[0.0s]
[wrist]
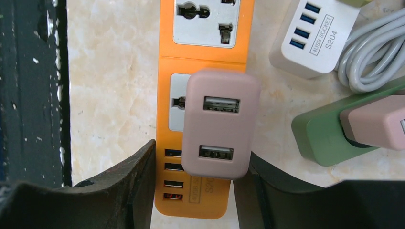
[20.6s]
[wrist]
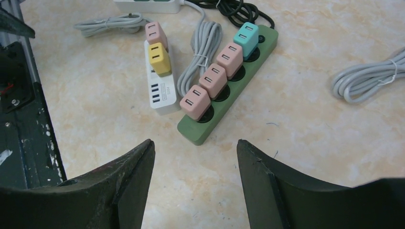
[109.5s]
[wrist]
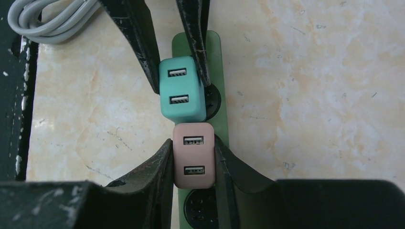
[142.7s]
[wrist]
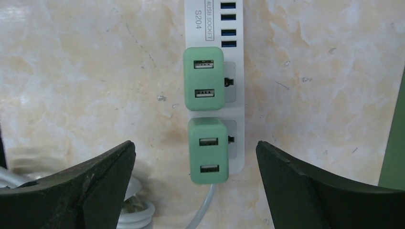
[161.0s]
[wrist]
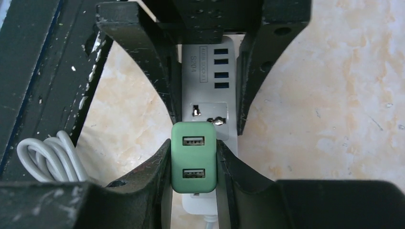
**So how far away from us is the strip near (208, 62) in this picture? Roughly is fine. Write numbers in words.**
Seven inches

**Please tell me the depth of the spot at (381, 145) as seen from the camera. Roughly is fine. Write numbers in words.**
Eight inches

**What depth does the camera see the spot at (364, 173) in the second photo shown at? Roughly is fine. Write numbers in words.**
Twelve inches

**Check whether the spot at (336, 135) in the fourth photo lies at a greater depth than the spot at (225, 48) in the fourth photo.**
Yes

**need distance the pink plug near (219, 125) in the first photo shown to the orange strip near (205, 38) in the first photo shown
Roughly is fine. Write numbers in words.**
Two inches

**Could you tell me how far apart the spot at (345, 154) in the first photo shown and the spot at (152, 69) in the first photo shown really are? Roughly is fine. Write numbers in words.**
Eight inches

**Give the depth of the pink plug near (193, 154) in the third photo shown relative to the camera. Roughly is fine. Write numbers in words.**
Five inches

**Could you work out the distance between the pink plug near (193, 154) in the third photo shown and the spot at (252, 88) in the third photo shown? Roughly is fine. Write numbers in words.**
Five inches

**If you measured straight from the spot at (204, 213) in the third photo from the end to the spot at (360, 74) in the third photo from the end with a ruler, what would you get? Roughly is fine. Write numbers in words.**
Eight inches

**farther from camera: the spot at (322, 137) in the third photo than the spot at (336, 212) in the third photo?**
Yes

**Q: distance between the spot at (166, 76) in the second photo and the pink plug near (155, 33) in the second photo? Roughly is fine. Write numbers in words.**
Three inches

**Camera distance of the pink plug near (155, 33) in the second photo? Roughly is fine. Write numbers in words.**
Fourteen inches

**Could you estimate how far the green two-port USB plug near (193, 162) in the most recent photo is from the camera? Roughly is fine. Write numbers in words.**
Four inches

